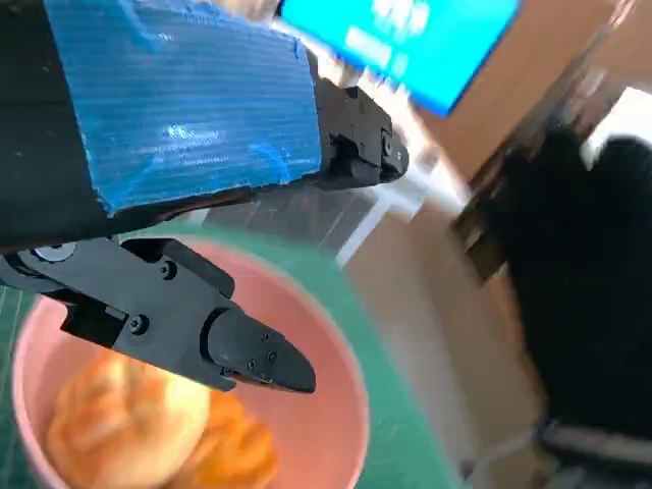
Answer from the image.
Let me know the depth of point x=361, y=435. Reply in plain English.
From the viewpoint of this photo, point x=361, y=435 is 245 mm away.
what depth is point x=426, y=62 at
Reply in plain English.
The depth of point x=426, y=62 is 1114 mm.
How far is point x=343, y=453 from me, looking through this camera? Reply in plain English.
As far as I can tell, point x=343, y=453 is 240 mm from the camera.
